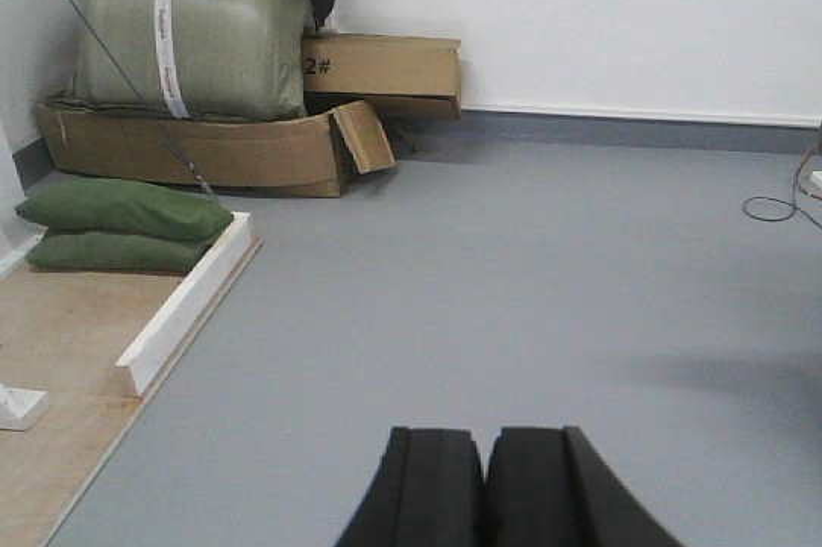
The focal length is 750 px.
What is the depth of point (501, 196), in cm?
238.7
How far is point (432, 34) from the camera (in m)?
2.606
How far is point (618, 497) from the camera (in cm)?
11.0
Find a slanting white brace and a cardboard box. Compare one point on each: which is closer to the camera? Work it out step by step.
Slanting white brace: at (32, 402), depth ≈ 144.2 cm
Cardboard box: at (305, 156), depth ≈ 225.3 cm
Compare the depths: 144.2 < 225.3
Closer: slanting white brace
